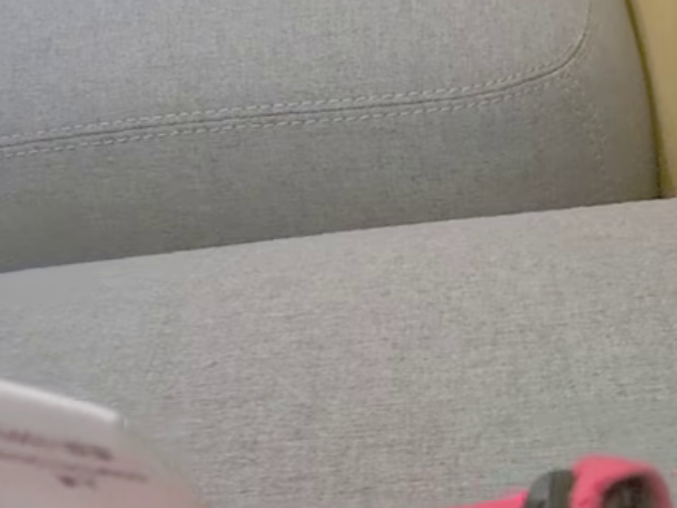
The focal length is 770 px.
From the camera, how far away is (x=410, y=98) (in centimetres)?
41.6

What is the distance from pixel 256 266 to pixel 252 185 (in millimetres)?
139

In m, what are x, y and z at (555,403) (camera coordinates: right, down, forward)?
(0.059, 0.041, 0.210)

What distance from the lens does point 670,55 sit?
375mm

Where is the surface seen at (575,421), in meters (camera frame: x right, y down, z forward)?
(0.063, 0.045, 0.202)

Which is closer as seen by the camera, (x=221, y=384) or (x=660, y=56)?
(x=221, y=384)

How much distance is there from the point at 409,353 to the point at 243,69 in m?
0.248

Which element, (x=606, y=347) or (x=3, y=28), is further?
(x=3, y=28)

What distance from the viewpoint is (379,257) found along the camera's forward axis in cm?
28.5

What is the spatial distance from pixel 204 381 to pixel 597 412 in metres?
0.124

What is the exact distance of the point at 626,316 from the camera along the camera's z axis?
22.9 centimetres

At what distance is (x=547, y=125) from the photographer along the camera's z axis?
1.314 ft

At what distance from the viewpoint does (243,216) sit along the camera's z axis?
435 millimetres

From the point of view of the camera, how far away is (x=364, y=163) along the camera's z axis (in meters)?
0.418

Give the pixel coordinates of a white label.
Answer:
[76,487]

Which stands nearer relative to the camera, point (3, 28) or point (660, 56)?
point (660, 56)

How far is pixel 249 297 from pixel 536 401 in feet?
0.374

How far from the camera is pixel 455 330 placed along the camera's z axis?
24.7 centimetres
